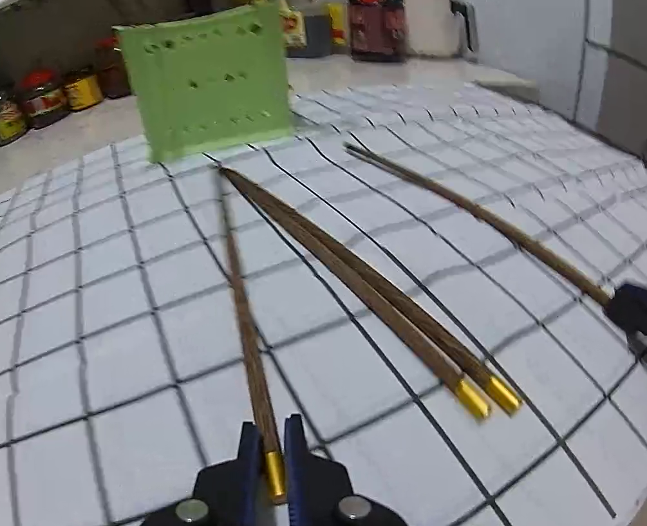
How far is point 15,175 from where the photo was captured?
1.310 ft

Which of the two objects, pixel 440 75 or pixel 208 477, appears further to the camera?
pixel 440 75

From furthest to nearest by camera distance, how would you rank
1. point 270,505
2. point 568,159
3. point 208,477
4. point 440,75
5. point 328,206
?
point 440,75, point 568,159, point 328,206, point 270,505, point 208,477

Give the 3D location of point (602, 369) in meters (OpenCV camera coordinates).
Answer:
(0.131, 0.041, 0.146)

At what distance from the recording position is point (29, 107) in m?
0.569

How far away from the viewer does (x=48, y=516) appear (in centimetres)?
9.2

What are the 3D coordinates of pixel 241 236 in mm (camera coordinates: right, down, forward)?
(-46, -16, 224)

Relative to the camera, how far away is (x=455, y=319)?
16.9 centimetres

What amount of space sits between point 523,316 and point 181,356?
15.6 centimetres

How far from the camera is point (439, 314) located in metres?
0.172

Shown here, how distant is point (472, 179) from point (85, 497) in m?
0.305

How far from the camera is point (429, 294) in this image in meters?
0.182

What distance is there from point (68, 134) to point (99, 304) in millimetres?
490

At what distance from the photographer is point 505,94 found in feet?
1.834

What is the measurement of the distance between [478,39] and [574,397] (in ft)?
2.907

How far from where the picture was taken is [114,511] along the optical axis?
99mm

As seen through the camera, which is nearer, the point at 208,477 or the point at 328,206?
the point at 208,477

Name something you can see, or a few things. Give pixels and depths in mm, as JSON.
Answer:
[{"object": "green utensil holder", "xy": [208, 88], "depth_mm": 308}]
